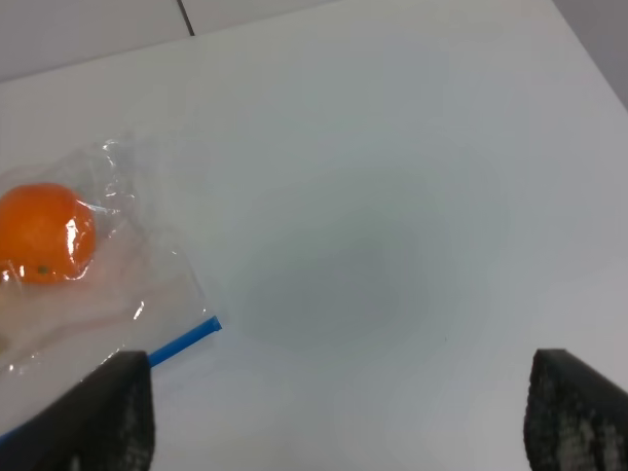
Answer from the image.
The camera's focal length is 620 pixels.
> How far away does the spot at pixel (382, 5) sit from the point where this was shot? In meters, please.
0.629
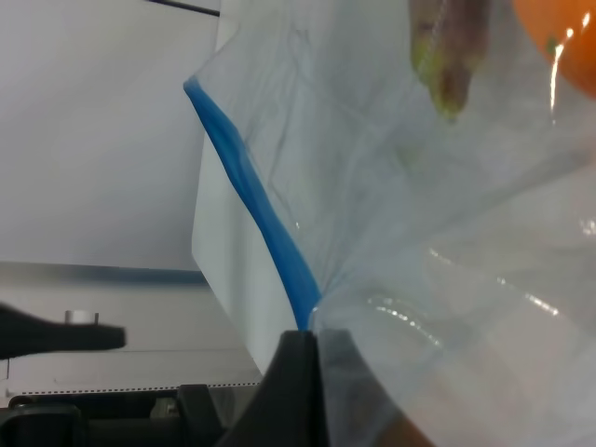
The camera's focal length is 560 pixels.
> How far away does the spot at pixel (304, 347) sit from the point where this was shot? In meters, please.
0.106
